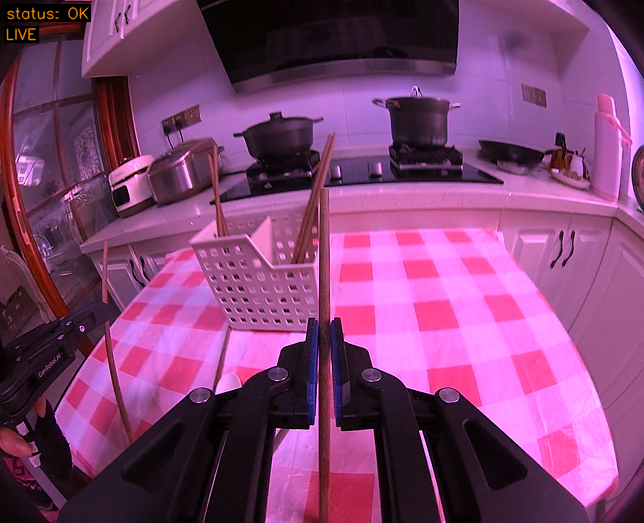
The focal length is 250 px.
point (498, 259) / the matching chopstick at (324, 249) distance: 16.0 inches
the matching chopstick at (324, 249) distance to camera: 6.2 inches
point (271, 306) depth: 11.7 inches
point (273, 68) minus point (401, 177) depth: 6.0 inches
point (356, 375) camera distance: 3.0 inches
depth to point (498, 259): 15.4 inches
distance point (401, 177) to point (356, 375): 23.0 inches
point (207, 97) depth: 34.8 inches
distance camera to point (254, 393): 2.6 inches
